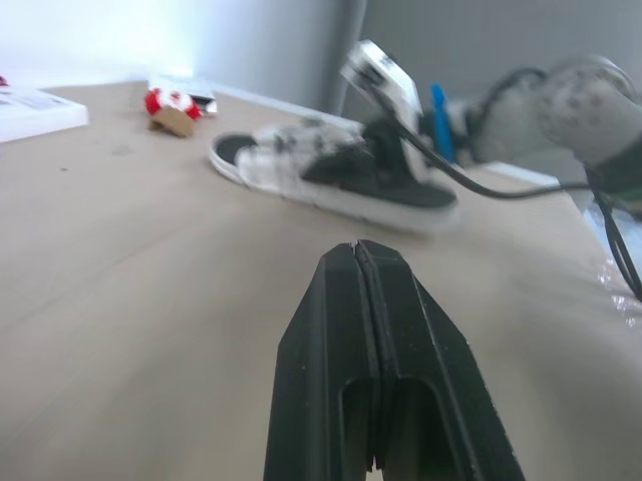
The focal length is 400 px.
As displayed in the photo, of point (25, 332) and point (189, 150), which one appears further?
point (189, 150)

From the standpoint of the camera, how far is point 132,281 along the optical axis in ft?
0.775

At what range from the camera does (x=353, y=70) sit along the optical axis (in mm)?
297

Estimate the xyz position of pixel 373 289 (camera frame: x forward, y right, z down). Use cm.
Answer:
(7.0, 0.9, 0.9)

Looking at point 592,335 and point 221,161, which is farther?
point 221,161

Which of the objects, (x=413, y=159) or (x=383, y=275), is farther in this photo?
(x=413, y=159)

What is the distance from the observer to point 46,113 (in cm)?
42.2

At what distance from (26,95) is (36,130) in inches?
2.88

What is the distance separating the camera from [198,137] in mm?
519

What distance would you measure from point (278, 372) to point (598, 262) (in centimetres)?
45.8

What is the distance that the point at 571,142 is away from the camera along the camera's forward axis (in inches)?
11.34

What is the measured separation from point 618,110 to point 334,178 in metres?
0.216

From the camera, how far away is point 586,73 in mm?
267

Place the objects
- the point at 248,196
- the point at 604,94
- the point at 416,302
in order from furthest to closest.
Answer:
the point at 248,196, the point at 604,94, the point at 416,302

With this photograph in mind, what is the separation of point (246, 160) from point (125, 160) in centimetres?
12.1

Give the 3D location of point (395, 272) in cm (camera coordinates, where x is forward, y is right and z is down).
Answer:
(7.4, 1.3, 0.6)

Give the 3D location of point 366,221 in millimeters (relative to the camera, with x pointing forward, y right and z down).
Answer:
(380, 41, -16)

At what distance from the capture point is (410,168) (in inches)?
13.34

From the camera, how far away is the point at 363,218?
0.378 m

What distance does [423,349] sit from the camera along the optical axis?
6.1cm

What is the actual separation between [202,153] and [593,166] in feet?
1.265

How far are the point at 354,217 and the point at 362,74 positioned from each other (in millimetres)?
133

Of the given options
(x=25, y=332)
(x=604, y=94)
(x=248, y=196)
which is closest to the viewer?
(x=25, y=332)
